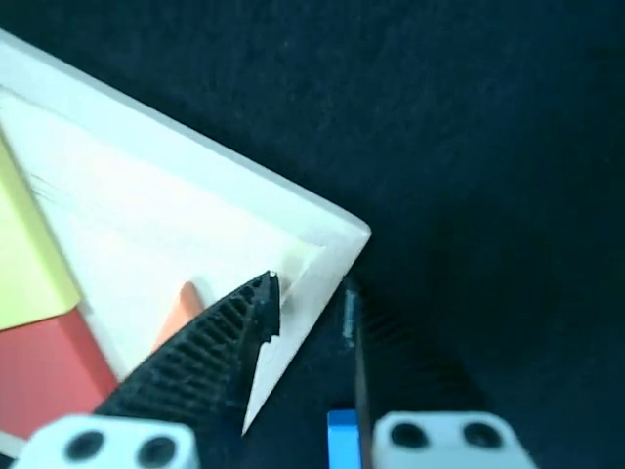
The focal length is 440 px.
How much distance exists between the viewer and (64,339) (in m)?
0.13

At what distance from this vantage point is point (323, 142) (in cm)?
11.6

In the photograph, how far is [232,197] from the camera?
119 mm

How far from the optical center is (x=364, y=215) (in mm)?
123

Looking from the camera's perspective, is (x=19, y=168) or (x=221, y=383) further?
(x=19, y=168)

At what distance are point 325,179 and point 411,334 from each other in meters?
0.05

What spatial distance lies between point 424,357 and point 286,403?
0.07 meters

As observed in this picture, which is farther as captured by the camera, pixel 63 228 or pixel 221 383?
pixel 63 228

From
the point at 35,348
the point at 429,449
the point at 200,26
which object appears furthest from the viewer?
the point at 35,348

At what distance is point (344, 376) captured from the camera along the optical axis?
141mm

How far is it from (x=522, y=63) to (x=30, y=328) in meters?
0.15

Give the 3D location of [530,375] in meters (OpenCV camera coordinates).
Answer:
(0.070, 0.046, 0.139)

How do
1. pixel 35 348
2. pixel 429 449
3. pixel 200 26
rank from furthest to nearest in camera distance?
pixel 35 348
pixel 200 26
pixel 429 449

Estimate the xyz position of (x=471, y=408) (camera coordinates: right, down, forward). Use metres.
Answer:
(0.030, 0.033, 0.082)

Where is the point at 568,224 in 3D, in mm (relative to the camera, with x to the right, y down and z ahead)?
(72, -1, 122)

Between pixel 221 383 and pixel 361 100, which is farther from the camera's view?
pixel 361 100

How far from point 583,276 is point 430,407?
76 mm

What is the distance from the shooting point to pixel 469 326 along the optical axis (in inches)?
5.27

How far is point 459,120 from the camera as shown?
4.47 inches

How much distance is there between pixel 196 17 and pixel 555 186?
0.10 metres

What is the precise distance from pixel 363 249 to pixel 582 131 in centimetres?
6.4

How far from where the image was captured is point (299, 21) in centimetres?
10.7

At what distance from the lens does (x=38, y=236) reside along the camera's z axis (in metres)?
0.12
